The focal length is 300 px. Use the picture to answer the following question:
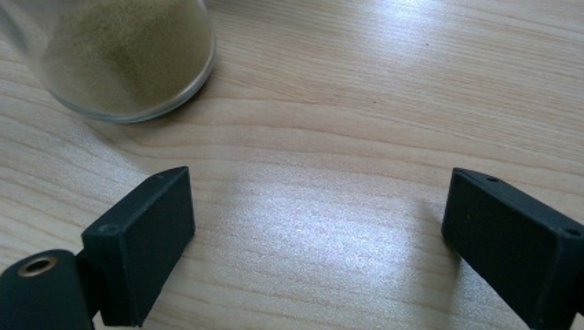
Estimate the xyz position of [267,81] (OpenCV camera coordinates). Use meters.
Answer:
(-0.010, -0.037, 0.132)

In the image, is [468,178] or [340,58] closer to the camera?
[468,178]

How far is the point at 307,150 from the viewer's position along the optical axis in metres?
0.116

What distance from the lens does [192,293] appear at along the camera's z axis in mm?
93

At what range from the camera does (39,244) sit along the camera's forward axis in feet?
0.327

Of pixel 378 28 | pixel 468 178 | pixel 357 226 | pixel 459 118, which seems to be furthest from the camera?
pixel 378 28

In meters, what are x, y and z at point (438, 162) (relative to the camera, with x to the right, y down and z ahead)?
(0.056, -0.001, 0.114)

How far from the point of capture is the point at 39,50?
3.55 inches

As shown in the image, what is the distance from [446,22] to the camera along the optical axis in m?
0.150

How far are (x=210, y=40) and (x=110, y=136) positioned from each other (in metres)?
0.055

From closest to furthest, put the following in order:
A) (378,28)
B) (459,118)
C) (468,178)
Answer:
(468,178) → (459,118) → (378,28)

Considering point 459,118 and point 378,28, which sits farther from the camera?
point 378,28

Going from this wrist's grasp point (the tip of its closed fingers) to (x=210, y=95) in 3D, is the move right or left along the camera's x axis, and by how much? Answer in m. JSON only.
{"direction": "left", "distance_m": 0.044}

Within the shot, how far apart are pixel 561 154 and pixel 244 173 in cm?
12.3

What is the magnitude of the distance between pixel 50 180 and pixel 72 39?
0.181 feet

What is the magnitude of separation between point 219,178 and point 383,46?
99 millimetres

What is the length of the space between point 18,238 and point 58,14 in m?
0.074

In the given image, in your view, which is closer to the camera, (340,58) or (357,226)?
(357,226)

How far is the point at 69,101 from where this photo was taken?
4.17 inches

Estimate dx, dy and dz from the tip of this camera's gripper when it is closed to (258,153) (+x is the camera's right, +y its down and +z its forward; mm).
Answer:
(-22, -11, 3)

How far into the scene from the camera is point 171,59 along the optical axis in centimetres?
10.4

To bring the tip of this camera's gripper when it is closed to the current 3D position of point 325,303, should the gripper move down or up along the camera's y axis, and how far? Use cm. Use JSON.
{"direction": "down", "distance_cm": 3.6}

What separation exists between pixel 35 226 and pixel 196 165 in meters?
0.057

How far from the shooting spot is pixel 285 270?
0.315 feet

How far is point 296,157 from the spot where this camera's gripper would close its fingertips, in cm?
1.2

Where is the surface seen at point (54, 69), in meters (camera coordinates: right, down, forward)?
(-0.076, -0.031, 0.095)

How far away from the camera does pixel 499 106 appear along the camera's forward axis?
126 millimetres
